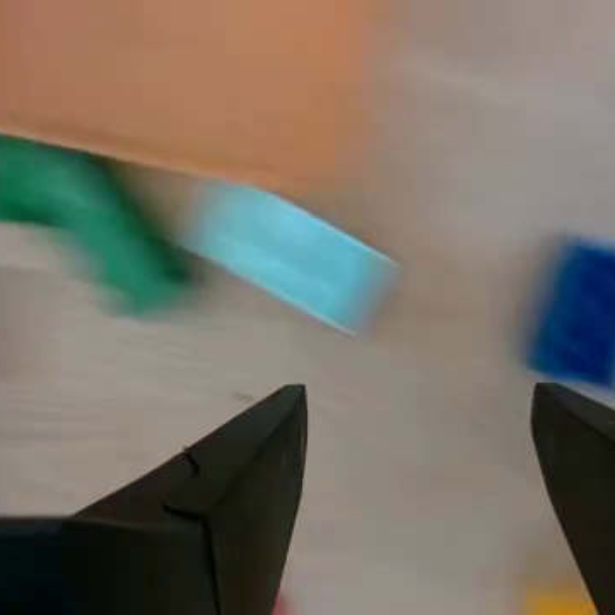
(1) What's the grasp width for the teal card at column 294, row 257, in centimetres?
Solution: About 3.3 cm, judging by the image.
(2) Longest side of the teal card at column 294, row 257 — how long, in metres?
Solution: I make the teal card at column 294, row 257 about 0.084 m.
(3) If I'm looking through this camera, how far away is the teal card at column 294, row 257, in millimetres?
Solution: Maybe 203 mm.
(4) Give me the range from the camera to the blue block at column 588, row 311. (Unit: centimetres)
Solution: Roughly 19.8 cm from the viewpoint.
